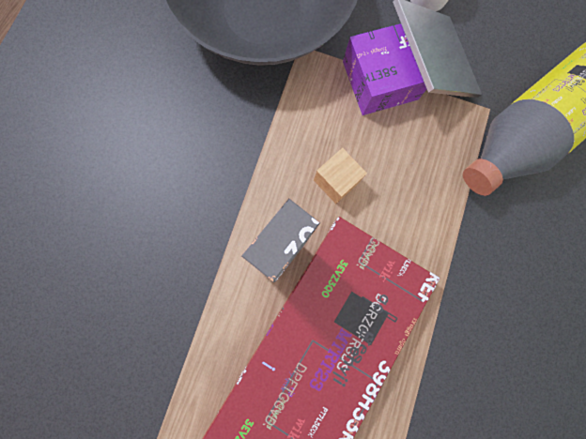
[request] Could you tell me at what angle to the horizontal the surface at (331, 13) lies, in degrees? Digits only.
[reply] 50
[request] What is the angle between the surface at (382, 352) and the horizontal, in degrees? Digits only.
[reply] 0
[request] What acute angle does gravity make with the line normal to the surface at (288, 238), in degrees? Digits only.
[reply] 0
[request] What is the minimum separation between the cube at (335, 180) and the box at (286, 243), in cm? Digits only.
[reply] 5.0
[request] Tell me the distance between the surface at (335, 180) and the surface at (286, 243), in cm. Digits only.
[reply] 13.1
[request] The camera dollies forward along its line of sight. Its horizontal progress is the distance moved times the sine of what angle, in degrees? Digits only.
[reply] 10
